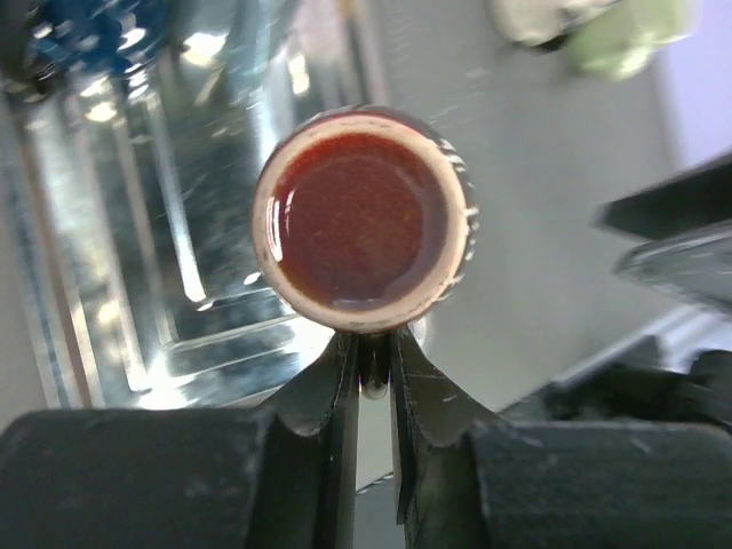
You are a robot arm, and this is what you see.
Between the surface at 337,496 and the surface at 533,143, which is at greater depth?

the surface at 533,143

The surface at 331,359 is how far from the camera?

approximately 4.3 in

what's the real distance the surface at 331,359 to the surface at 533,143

approximately 16.6 in

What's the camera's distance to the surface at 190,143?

approximately 11.8 in

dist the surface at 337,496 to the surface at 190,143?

approximately 11.1 in

